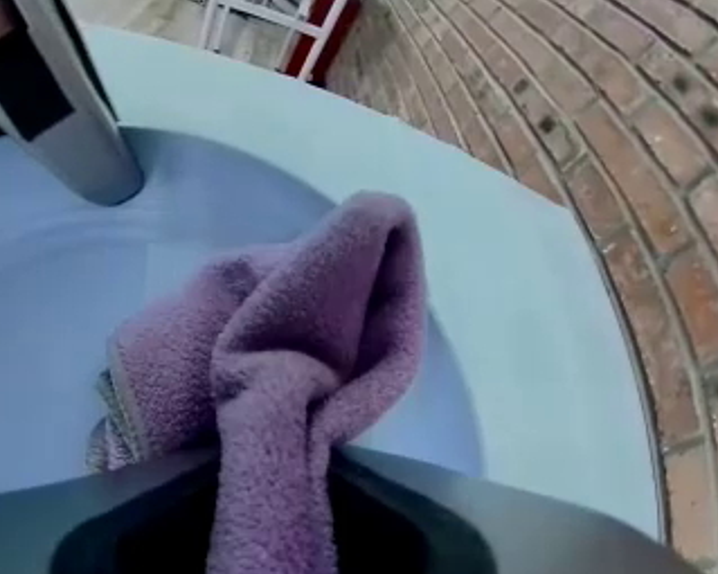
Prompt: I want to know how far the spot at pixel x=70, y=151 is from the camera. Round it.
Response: approximately 8cm

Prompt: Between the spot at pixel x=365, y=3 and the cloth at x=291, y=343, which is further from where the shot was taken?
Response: the spot at pixel x=365, y=3

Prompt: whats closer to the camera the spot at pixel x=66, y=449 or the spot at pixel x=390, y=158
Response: the spot at pixel x=66, y=449

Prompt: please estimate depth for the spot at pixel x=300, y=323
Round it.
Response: approximately 10cm

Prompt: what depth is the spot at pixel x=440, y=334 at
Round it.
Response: approximately 14cm

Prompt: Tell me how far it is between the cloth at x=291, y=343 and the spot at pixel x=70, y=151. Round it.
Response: approximately 10cm

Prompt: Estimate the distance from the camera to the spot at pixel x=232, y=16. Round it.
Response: approximately 169cm

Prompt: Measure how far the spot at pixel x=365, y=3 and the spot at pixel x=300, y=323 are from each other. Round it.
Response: approximately 174cm

